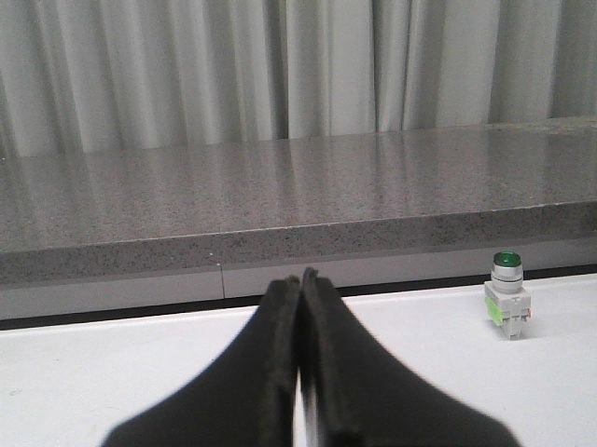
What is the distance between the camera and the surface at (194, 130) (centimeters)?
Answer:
116.3 cm
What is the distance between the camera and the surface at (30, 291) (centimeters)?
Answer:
51.3 cm
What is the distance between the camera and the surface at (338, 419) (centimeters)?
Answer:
6.3 cm
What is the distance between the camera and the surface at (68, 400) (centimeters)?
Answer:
40.5 cm
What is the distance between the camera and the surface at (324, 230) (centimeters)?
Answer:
51.8 cm
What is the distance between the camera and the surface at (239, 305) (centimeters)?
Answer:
54.9 cm
